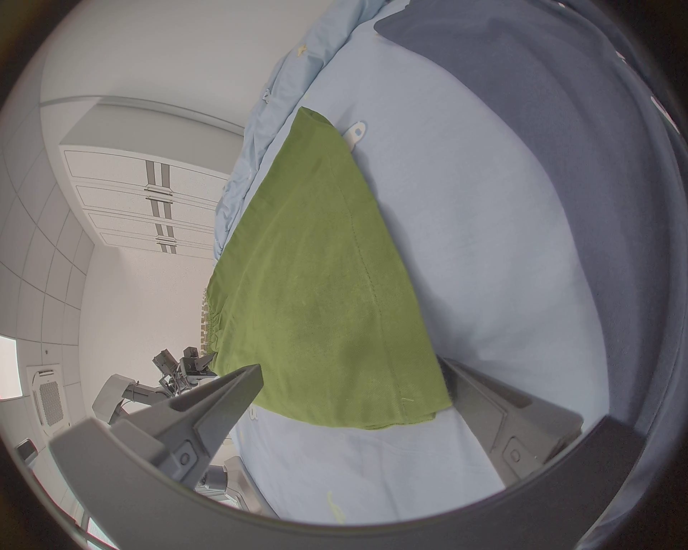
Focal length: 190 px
Prompt: Looking at this photo, is the spot at (x=395, y=108) or the spot at (x=256, y=252) farther from where the picture was taken?
Response: the spot at (x=256, y=252)

Prompt: Measure the straight-line distance from the spot at (x=395, y=108) to the spot at (x=422, y=351). (in metres)
Response: 0.165 meters

Prompt: Which has the larger distance to the camera, the spot at (x=434, y=430) or the spot at (x=201, y=279)?
Response: the spot at (x=201, y=279)

